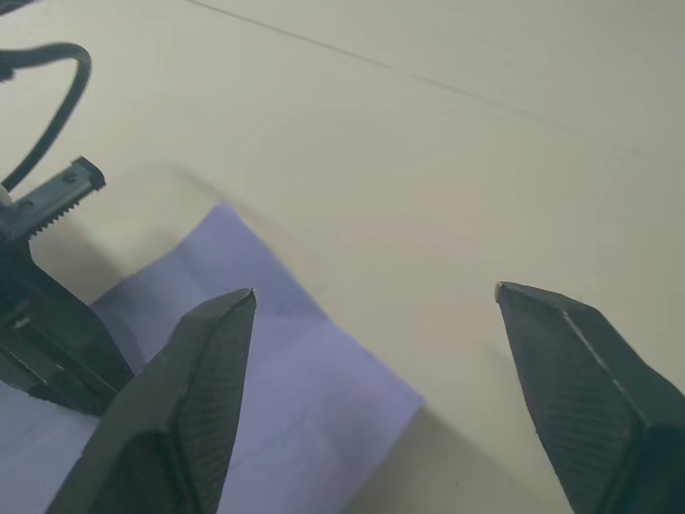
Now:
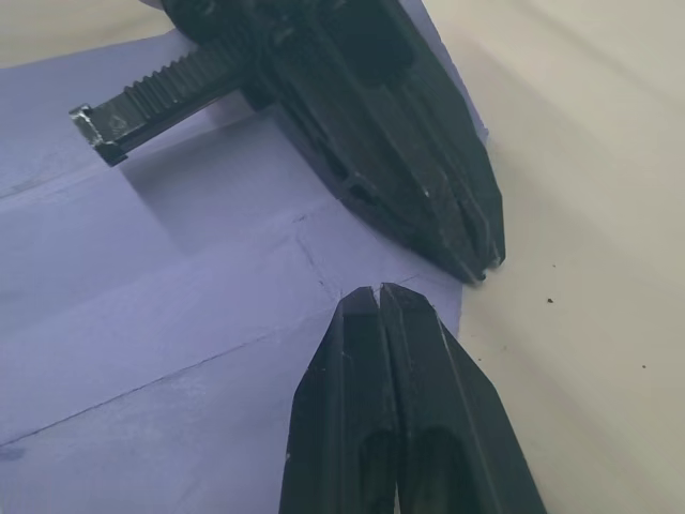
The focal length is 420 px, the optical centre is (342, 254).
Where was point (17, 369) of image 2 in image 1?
out of view
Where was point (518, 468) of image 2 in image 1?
on the gripper
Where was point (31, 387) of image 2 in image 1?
out of view
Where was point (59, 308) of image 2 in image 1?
out of view
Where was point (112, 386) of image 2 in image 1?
out of view
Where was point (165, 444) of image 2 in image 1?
out of view
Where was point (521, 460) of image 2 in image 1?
on the gripper
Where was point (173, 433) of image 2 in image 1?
out of view
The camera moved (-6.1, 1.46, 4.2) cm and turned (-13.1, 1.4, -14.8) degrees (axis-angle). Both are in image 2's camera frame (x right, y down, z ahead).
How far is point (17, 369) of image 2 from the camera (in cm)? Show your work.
Same point in image 1: out of view, so can't triangulate
Estimated depth: about 9.0 cm
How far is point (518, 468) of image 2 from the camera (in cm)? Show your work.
Same point in image 1: it moves with the camera, so can't triangulate
Estimated depth: about 5.7 cm
